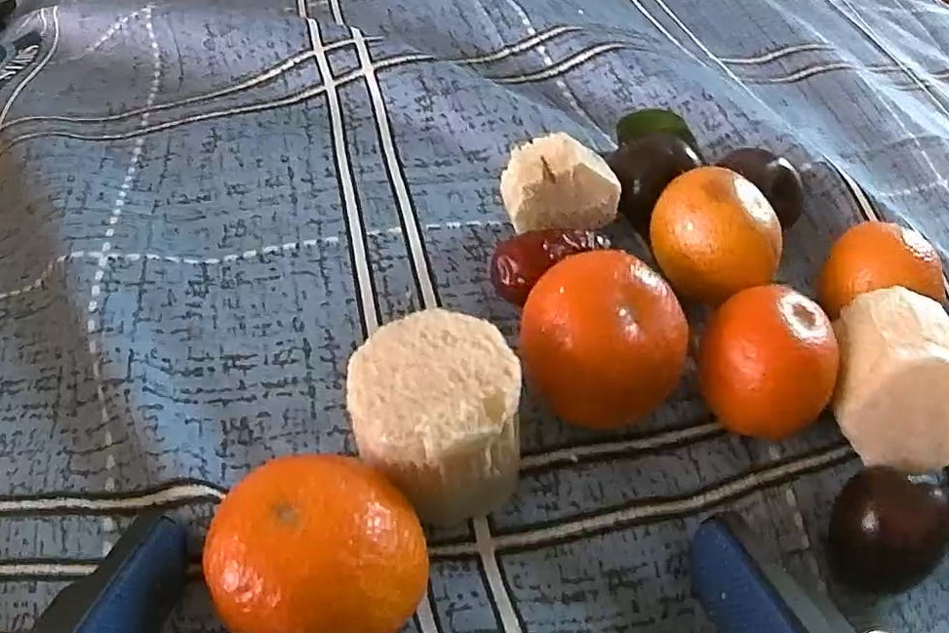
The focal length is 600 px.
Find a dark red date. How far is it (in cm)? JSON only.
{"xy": [527, 256], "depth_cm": 13.2}
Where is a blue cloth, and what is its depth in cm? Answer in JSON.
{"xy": [239, 145], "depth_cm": 17.9}
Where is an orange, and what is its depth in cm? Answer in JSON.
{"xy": [315, 546], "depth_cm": 8.4}
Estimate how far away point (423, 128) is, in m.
0.182
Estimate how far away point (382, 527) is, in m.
0.088
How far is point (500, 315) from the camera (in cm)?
14.3
